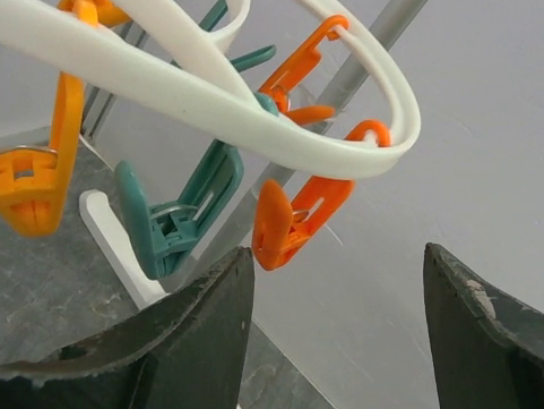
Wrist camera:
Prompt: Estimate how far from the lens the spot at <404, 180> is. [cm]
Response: around 54.4 cm

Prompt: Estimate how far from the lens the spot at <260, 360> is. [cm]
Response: around 64.4 cm

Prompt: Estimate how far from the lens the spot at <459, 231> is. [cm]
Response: around 52.9 cm

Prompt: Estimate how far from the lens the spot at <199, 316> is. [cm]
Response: around 9.5 cm

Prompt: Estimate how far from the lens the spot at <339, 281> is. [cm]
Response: around 63.5 cm

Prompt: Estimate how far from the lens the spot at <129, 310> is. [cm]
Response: around 59.3 cm

